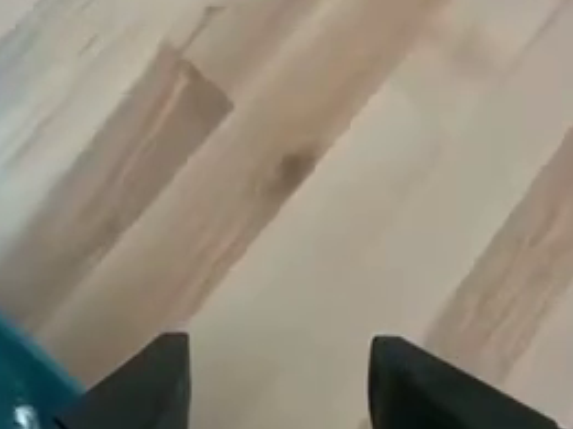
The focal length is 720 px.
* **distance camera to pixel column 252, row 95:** 31.4cm
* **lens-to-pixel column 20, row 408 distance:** 26.3cm
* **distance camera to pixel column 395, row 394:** 9.3cm
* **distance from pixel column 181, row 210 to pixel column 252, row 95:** 6.0cm
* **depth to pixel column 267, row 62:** 31.9cm
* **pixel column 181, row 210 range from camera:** 29.7cm
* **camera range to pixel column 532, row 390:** 34.6cm
